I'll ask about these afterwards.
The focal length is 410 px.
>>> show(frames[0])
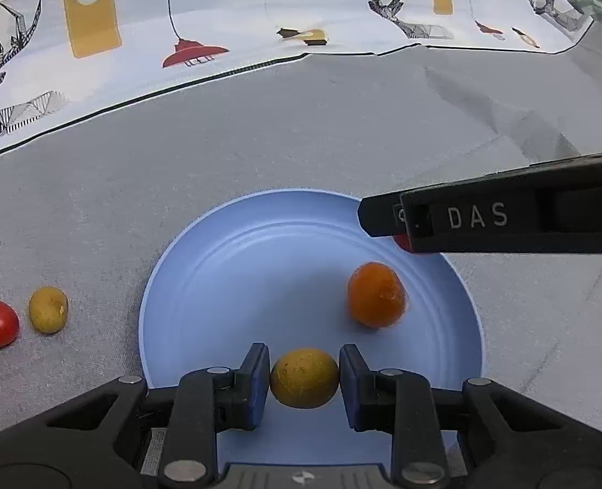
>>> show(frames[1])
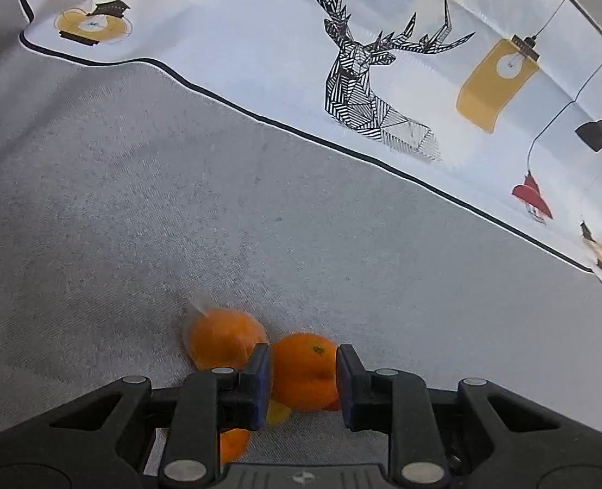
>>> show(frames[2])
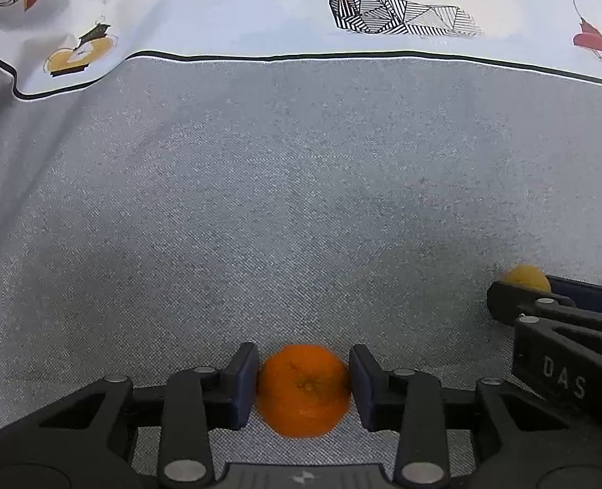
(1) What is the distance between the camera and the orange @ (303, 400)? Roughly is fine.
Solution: 0.13 m
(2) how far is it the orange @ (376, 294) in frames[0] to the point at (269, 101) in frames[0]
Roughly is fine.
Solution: 0.24 m
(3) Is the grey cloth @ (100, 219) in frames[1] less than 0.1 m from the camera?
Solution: no
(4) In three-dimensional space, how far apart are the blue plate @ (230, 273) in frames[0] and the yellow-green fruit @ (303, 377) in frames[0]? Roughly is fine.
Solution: 0.13 m
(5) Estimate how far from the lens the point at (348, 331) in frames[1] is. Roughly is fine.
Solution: 0.25 m
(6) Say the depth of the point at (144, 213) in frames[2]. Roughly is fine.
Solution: 0.20 m
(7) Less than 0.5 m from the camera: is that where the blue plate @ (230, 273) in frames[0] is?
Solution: yes
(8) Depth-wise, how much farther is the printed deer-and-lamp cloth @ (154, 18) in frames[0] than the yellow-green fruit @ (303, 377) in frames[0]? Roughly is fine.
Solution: 0.29 m
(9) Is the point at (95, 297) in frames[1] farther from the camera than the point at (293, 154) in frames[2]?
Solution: no
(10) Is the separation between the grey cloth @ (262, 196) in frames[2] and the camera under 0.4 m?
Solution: yes
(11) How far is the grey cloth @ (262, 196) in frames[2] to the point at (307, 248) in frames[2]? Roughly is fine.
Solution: 0.04 m
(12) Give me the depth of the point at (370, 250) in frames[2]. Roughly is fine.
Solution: 0.20 m
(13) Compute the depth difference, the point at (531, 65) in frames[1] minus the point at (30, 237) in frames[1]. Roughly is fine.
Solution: 0.18 m
